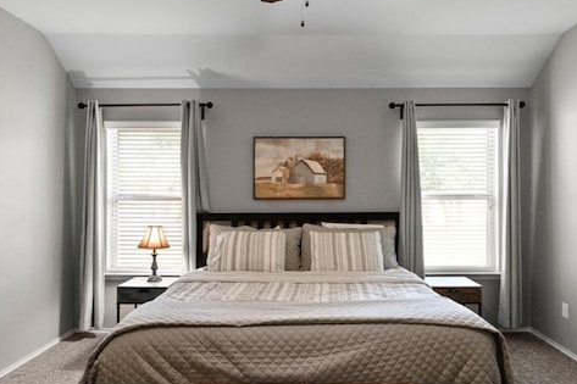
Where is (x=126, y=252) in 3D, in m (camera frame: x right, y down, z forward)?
(-1.60, 0.60, 5.11)

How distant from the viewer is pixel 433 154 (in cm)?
497

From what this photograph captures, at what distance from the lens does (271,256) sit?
410 cm

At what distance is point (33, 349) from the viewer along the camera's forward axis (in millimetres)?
4256

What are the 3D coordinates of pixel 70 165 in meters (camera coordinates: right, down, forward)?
(-2.06, -0.25, 4.96)

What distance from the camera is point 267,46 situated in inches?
179

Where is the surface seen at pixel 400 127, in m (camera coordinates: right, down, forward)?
(1.08, -0.62, 4.88)

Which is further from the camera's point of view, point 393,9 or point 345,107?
point 345,107

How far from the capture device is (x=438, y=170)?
4974mm

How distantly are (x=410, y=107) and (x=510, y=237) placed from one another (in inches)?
59.8

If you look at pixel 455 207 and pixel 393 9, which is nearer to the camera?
pixel 393 9

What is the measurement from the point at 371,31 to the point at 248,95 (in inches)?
52.5

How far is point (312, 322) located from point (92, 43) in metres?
3.38

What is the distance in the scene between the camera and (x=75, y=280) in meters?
5.00

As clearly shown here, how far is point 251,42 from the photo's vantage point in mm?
4505

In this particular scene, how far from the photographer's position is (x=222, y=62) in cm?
472

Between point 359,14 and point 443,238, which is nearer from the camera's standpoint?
point 359,14

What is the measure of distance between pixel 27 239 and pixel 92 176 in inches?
35.3

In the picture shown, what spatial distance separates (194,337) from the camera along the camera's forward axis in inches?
96.7

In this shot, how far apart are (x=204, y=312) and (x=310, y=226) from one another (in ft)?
6.45

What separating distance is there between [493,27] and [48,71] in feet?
12.5
